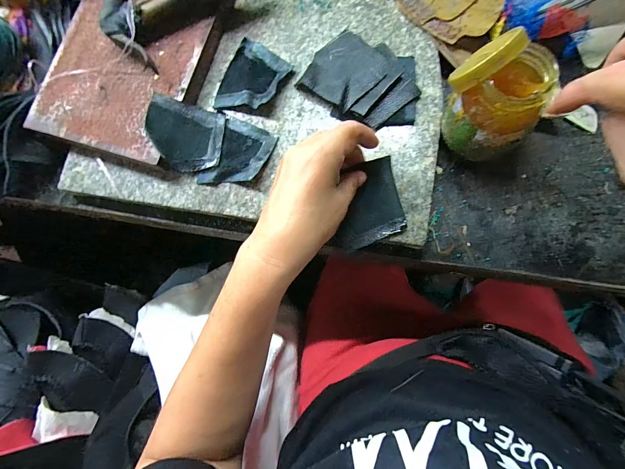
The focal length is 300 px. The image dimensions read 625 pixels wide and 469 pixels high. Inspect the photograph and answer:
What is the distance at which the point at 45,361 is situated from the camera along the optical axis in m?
0.42

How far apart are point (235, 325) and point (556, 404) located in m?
0.31

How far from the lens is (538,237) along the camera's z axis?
278 millimetres

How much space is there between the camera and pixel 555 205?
0.28 m

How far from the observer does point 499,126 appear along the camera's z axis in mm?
239

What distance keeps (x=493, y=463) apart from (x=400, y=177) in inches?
9.04

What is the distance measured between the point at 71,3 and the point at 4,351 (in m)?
0.58

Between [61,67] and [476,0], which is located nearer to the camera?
[476,0]

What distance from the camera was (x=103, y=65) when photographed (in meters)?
0.34

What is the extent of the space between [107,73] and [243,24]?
0.534 feet

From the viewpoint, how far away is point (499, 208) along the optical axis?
0.29 m

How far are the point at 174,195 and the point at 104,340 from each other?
0.31m

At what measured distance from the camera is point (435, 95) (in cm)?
30.0

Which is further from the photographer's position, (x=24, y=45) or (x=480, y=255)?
(x=24, y=45)

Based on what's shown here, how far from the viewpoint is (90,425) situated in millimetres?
444

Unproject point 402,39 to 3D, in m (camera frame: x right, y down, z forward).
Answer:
(0.095, -0.205, 0.318)

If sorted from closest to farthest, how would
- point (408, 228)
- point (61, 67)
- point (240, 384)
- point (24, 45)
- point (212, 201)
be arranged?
point (240, 384) < point (408, 228) < point (212, 201) < point (61, 67) < point (24, 45)

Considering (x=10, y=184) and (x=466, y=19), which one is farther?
(x=10, y=184)

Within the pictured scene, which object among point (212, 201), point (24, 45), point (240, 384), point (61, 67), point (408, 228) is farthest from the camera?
point (24, 45)

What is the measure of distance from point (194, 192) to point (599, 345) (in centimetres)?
92.1

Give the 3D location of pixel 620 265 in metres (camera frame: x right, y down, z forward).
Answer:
(0.269, 0.027, 0.264)

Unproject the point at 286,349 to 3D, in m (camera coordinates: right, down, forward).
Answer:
(-0.043, 0.188, 0.493)

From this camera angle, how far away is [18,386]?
0.51 meters
